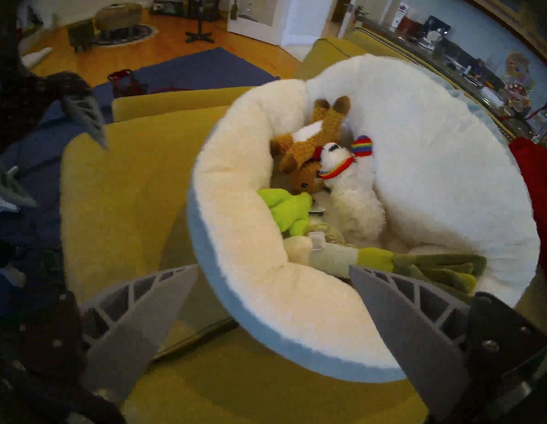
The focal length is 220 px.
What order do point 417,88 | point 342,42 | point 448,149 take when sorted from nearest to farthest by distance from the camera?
point 448,149, point 417,88, point 342,42

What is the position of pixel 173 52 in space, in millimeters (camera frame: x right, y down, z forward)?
(-1140, -1807, 2240)

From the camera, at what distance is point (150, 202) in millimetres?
420

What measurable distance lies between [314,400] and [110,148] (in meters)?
0.649

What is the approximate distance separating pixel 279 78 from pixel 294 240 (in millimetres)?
2471

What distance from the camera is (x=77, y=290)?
1.068 feet

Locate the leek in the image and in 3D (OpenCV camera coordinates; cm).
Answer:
[365,258], at (10.9, 5.6, 25.8)

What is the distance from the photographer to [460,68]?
1.098 metres

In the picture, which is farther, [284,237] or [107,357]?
[284,237]

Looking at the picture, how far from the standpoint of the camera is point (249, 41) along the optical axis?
278.4 cm

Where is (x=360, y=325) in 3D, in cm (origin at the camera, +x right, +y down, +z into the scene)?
(8.0, 10.5, 19.5)

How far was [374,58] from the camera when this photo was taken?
0.314 m

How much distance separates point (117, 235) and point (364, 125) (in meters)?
0.460

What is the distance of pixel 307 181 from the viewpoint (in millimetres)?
375

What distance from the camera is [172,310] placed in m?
0.090

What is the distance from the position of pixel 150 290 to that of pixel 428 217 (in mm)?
324

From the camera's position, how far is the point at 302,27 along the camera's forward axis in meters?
2.866

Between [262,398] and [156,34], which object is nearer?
[262,398]
